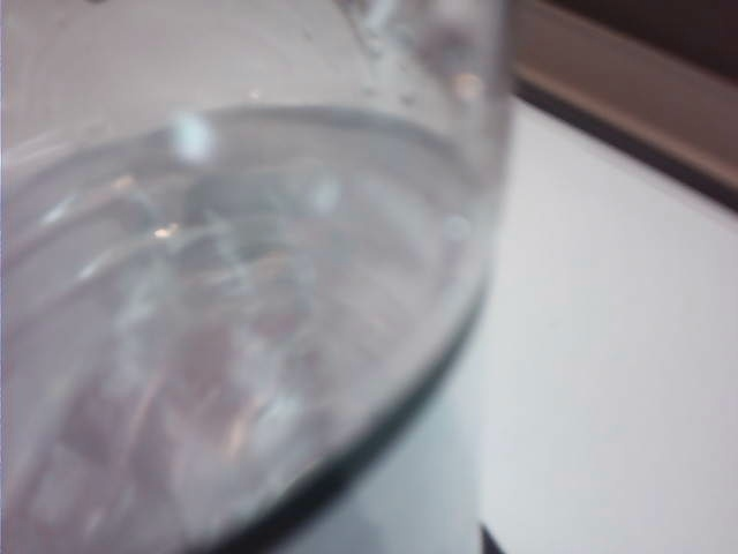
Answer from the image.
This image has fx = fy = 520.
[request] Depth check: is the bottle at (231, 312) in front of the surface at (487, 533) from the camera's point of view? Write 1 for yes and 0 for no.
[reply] 0
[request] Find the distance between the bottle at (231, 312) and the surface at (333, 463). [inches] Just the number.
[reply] 3.0
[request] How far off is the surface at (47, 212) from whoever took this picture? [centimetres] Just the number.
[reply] 24.4
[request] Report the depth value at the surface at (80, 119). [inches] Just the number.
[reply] 11.8
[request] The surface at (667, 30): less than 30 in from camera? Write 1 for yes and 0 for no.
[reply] 1
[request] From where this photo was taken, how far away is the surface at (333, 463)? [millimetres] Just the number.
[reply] 205
